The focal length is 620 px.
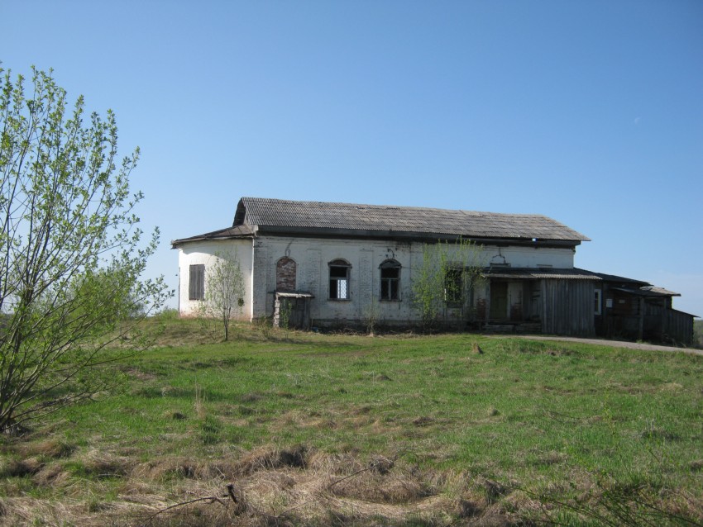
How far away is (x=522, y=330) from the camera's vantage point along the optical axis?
1083 inches

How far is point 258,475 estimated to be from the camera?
7023 millimetres

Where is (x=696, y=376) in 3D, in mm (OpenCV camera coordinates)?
(8393, 2744, 15070)

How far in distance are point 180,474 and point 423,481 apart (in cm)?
274

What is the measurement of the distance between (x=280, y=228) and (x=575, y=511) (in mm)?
20529

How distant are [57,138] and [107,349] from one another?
9.37ft

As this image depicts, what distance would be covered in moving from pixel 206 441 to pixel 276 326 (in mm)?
16225

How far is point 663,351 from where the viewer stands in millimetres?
20031

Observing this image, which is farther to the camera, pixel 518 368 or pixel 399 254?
pixel 399 254

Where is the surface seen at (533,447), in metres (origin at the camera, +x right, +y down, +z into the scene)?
(2.38, 2.40, 8.09)

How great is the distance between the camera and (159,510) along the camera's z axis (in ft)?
19.3

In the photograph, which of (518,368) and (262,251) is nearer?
(518,368)

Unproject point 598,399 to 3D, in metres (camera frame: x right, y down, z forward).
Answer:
(4.66, 2.57, 11.71)

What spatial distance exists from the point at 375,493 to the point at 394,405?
459 cm

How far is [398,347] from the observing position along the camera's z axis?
20.9 metres

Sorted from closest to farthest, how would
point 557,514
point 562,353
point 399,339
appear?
point 557,514
point 562,353
point 399,339

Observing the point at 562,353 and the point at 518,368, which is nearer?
the point at 518,368

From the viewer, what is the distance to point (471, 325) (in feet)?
91.0

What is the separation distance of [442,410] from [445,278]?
16.7 m

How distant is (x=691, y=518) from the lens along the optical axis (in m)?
5.74

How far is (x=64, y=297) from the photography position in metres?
6.95

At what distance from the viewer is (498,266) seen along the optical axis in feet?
94.6

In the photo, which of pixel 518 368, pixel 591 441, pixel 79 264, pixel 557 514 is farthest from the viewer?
pixel 518 368
